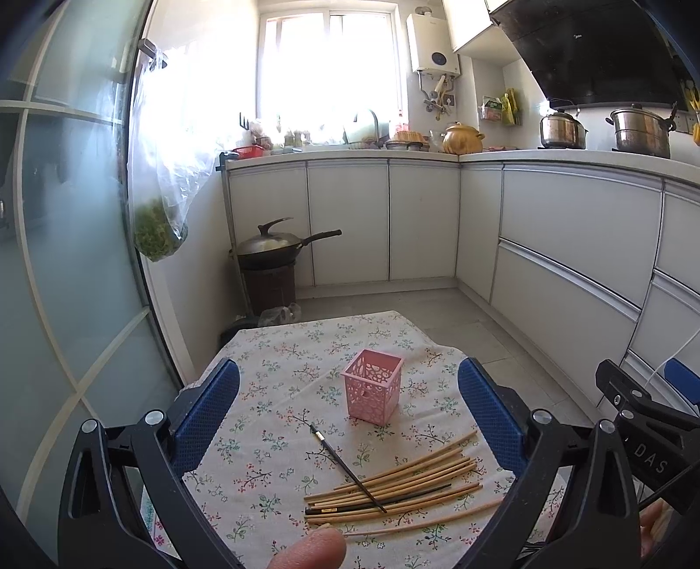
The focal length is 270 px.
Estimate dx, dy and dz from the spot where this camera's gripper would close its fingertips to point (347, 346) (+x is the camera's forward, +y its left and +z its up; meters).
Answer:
(0.477, 0.006, -0.104)

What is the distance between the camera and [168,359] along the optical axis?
1.533ft

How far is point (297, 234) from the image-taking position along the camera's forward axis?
4.324 feet

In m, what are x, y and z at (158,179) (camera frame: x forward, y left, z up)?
(0.307, 0.289, 0.160)

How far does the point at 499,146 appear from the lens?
1.394 meters

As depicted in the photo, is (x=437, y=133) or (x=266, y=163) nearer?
(x=266, y=163)

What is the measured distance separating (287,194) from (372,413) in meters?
1.116

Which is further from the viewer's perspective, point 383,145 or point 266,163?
point 383,145

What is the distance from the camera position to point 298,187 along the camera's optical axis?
48.51 inches

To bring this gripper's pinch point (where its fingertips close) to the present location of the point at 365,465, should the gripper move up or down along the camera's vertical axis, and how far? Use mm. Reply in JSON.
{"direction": "down", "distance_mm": 224}

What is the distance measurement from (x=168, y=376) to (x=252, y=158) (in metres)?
1.153

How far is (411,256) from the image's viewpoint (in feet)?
4.690

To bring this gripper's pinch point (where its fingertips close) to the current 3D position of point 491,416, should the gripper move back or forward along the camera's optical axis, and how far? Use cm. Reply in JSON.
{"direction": "back", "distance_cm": 5.1}

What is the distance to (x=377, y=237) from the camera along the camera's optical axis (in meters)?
1.368

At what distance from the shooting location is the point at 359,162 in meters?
1.217

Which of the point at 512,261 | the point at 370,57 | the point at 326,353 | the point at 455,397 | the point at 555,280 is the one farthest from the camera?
the point at 370,57

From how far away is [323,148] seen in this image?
166.7 cm

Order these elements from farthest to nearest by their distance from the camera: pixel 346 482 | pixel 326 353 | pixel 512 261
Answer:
pixel 512 261, pixel 326 353, pixel 346 482

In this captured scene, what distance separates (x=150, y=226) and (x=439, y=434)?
1.819ft

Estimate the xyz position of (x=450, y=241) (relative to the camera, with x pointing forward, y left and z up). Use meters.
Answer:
(1.417, -0.564, 0.245)

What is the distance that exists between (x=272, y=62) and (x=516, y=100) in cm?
176.0

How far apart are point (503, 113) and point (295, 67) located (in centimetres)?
149.4

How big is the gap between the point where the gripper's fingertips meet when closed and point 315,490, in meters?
0.295

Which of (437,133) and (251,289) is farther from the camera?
(437,133)

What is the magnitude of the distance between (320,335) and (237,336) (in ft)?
0.783

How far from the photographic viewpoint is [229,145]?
117.3 centimetres

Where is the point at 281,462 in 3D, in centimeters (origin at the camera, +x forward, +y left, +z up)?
(32.9, 10.2, -26.3)
